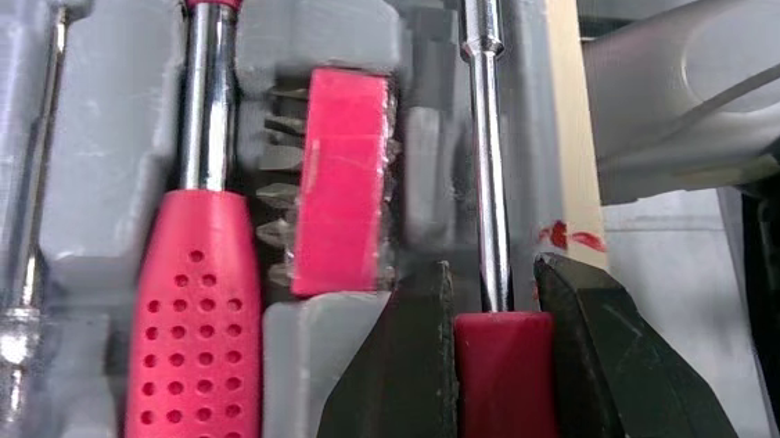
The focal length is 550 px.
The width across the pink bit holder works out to 16 mm.
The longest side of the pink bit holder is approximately 45 mm.
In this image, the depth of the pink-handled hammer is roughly 98 mm.
